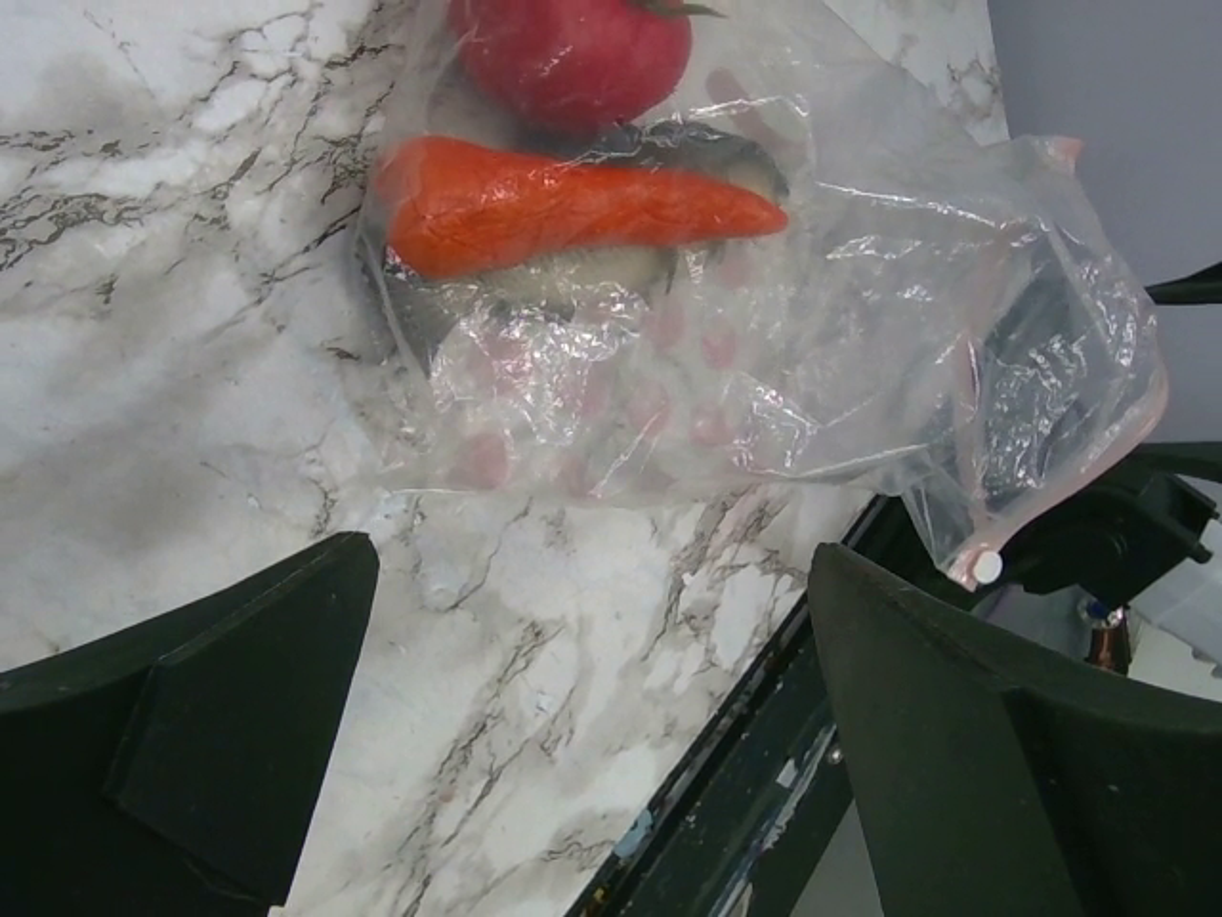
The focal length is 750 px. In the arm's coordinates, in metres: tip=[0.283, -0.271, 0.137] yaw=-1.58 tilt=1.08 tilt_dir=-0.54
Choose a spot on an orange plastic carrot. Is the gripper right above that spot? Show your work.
Orange plastic carrot: pixel (472, 209)
Going straight down, the gripper lands at: (336, 524)
Gap right in the image: about 0.022 m
Gap up in the image: about 0.093 m
Image right, in the arm's axes = (cos(yaw), sin(yaw)) = (cos(-1.58), sin(-1.58)) = (-0.009, -1.000)
Image up, in the arm's axes = (-sin(yaw), cos(yaw)) = (1.000, -0.009)
Move = gap right * image right + gap up * image up = 0.022 * (-0.009, -1.000) + 0.093 * (1.000, -0.009) = (0.093, -0.023) m
Target = tip + move = (0.283, -0.271) + (0.093, -0.023) = (0.376, -0.294) m
Length of the move = sqrt(0.093^2 + (-0.023)^2) = 0.096 m
Lined up (within 0.02 m)? 0.096 >= 0.02, so no
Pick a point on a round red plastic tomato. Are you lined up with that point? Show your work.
Round red plastic tomato: pixel (575, 67)
Going straight down, the gripper lands at: (336, 524)
Gap right in the image: about 0.047 m
Gap up in the image: about 0.136 m
Image right, in the arm's axes = (cos(yaw), sin(yaw)) = (cos(-1.58), sin(-1.58)) = (-0.009, -1.000)
Image up, in the arm's axes = (-sin(yaw), cos(yaw)) = (1.000, -0.009)
Move = gap right * image right + gap up * image up = 0.047 * (-0.009, -1.000) + 0.136 * (1.000, -0.009) = (0.136, -0.048) m
Target = tip + move = (0.283, -0.271) + (0.136, -0.048) = (0.419, -0.319) m
Length of the move = sqrt(0.136^2 + (-0.048)^2) = 0.144 m
Lined up (within 0.02 m)? 0.144 >= 0.02, so no
